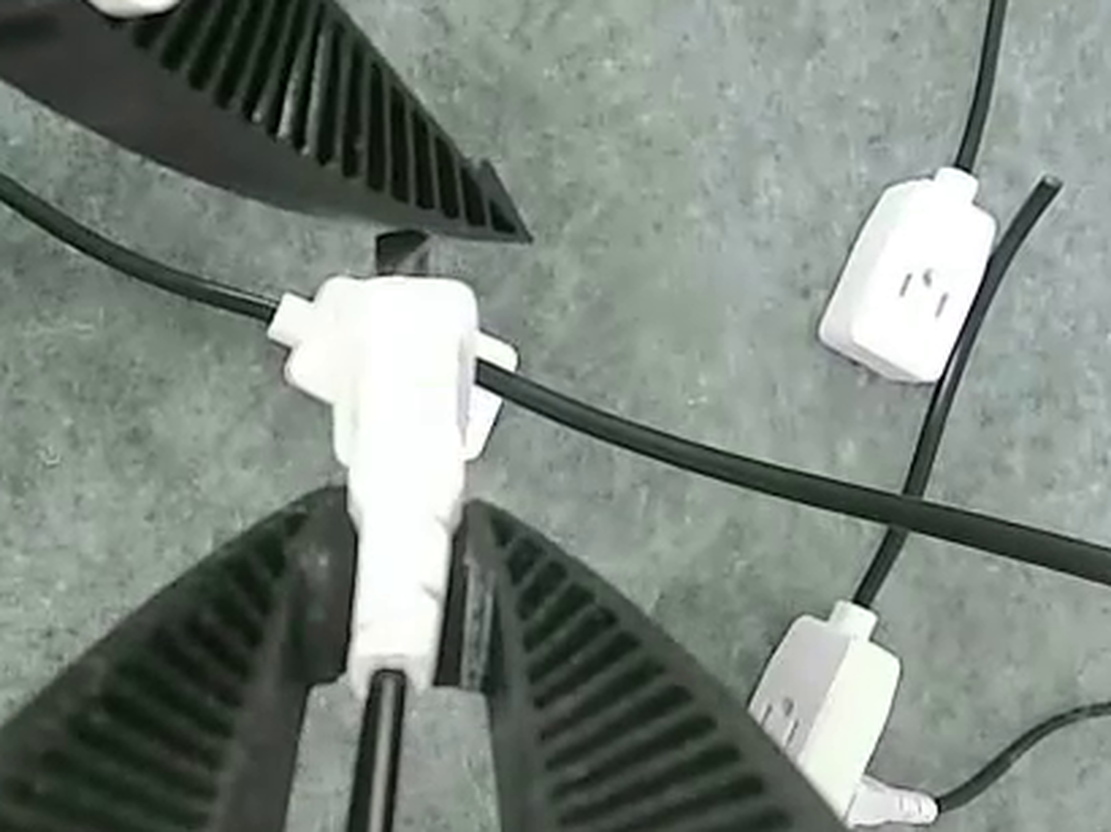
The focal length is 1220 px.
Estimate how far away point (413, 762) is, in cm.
30.3
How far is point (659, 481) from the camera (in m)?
0.322
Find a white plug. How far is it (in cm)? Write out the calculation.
Location: (919, 258)
Opposite edges: (872, 368), (957, 171)
Apparent size = √((957 − 872)² + (368 − 171)²) = 215 px
Real size ≈ 5.8 cm
Depth = focal length × real size ÷ apparent size = 1220 × 5.8 ÷ 215 = 32.9 cm
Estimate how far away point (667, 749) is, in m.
0.094
